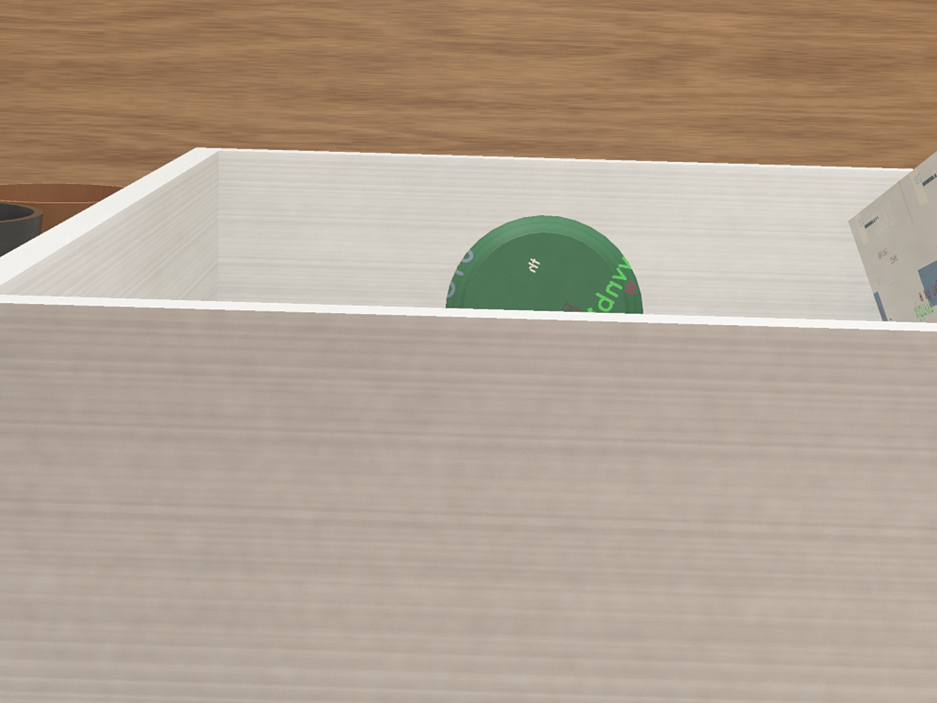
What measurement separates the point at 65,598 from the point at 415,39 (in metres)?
0.77

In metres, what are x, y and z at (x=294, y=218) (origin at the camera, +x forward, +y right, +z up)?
(0.815, -0.070, 0.054)

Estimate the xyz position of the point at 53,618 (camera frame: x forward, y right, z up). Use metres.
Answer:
(0.440, -0.091, -0.058)

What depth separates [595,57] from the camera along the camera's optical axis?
46.47 inches

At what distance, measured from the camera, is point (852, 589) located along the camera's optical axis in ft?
1.43

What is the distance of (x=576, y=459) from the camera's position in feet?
1.42

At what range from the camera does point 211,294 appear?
2.636 ft

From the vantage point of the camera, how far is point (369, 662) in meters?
0.44

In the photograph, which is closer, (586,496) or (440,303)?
(586,496)

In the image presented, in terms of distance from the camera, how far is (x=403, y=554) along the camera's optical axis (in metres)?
0.44

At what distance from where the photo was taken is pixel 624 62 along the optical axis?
1.18 meters

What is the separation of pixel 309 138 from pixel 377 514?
756 millimetres

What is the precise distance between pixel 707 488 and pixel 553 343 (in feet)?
0.15

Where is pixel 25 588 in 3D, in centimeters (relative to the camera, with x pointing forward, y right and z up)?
(43.9, -9.7, -5.1)

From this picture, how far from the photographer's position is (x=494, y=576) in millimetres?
437

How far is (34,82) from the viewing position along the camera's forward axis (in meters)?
1.15

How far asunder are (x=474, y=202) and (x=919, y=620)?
40.5 cm

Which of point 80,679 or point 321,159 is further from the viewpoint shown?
point 321,159

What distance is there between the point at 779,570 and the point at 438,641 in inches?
2.97

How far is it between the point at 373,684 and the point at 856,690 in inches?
4.16
